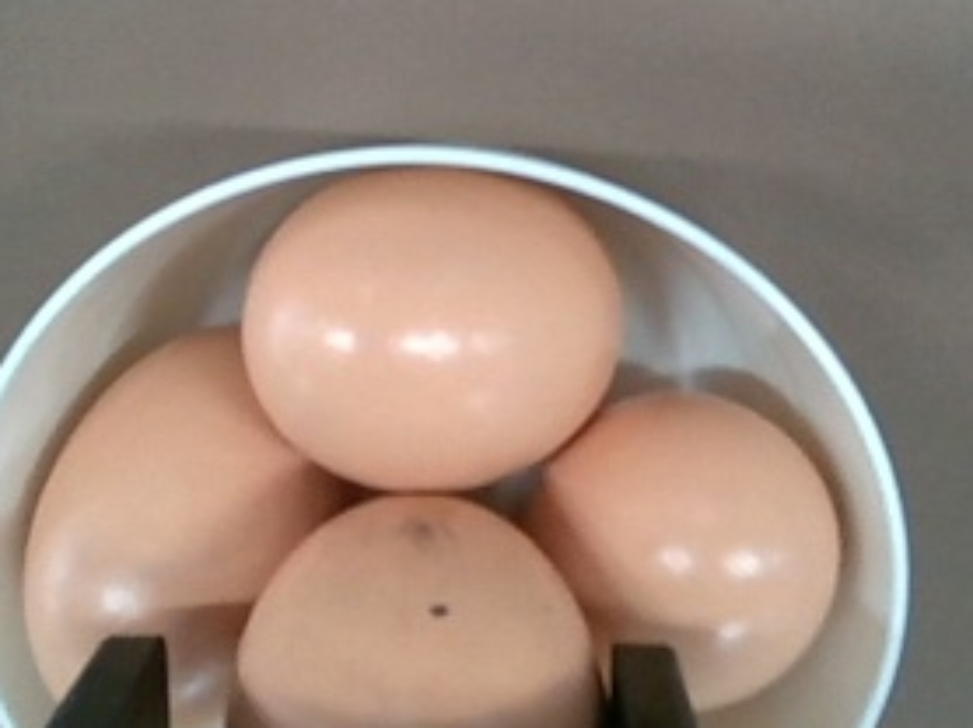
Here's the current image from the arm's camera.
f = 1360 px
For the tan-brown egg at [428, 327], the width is 2 inches.
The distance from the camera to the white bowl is 7 inches.
